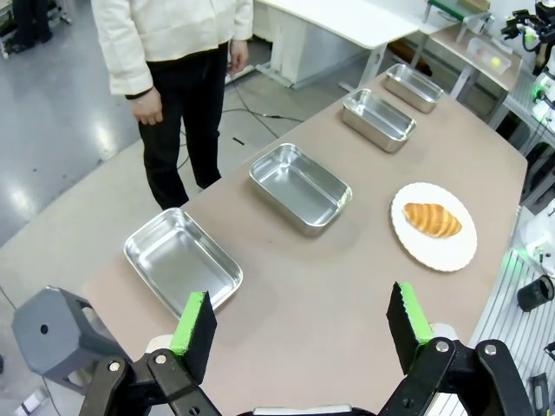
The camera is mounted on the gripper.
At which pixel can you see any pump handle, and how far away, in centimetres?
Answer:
The camera can't see the pump handle from here.
